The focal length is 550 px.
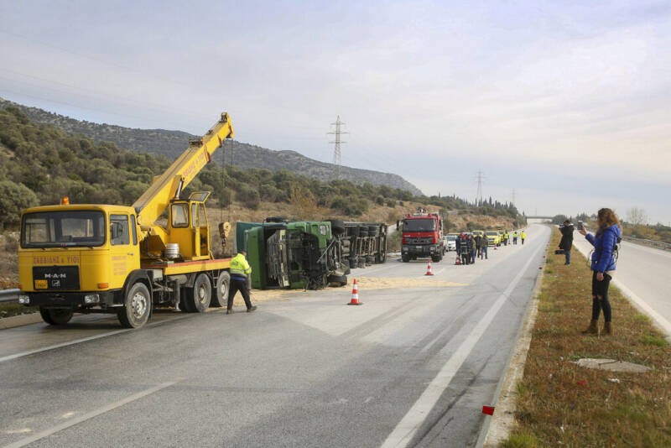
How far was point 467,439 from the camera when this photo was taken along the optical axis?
470cm

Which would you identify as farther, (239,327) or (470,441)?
(239,327)

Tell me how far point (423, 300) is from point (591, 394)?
29.2 ft

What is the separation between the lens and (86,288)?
958 centimetres

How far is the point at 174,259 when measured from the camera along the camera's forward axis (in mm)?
12508

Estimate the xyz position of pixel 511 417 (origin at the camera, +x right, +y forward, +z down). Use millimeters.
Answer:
(1573, 4883, 1731)

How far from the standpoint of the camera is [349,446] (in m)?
4.52

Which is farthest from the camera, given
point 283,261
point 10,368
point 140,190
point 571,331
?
point 140,190

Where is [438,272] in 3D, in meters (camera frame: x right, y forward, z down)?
(4.60, 24.44, 2.16)

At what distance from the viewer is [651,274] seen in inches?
882

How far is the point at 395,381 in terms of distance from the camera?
653 cm

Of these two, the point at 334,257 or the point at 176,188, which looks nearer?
the point at 176,188

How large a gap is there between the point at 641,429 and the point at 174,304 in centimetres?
969

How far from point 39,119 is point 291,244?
220 ft

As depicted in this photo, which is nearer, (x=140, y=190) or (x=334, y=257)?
(x=334, y=257)

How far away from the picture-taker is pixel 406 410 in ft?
17.8

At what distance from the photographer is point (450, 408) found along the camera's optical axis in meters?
5.52

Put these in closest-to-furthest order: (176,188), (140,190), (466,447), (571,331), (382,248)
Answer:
(466,447), (571,331), (176,188), (382,248), (140,190)

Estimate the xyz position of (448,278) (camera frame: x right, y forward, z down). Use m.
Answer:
(4.43, 21.44, 2.13)

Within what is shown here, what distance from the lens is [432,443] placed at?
4602mm

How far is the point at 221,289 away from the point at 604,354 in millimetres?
9271

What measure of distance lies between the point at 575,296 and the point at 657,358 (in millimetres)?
6580

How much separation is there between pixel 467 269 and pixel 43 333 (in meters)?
19.6
